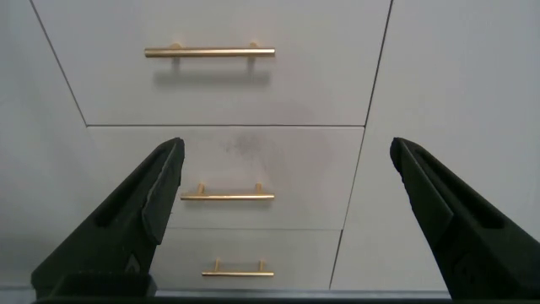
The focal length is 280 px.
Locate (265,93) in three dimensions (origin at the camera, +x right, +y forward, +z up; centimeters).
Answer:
(-0.4, 39.3, 8.1)

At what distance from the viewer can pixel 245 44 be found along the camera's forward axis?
349 millimetres

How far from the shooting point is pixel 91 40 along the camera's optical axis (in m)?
0.343

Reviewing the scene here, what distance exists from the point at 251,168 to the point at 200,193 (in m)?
0.102

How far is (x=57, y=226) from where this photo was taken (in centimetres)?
56.8

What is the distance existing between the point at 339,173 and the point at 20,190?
0.576 meters

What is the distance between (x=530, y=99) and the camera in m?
0.394

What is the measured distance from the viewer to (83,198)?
1.679 feet

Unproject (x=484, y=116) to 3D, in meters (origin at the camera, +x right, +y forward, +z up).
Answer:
(0.323, 0.408, 0.051)

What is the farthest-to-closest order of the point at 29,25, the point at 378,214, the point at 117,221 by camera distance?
the point at 378,214
the point at 29,25
the point at 117,221

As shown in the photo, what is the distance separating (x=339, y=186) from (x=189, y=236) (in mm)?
327

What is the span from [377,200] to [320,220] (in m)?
0.114

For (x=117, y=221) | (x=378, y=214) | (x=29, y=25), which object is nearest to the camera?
(x=117, y=221)

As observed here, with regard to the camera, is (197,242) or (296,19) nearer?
(296,19)

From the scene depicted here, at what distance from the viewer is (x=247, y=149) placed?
0.448 meters

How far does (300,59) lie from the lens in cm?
36.6

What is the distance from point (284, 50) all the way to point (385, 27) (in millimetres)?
128

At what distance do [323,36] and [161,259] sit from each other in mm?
574

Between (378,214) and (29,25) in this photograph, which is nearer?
(29,25)

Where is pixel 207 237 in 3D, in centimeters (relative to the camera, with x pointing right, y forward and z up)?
(-12.7, 58.0, -18.4)

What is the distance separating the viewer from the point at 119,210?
0.269ft

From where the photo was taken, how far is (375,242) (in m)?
0.574

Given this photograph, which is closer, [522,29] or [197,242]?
[522,29]
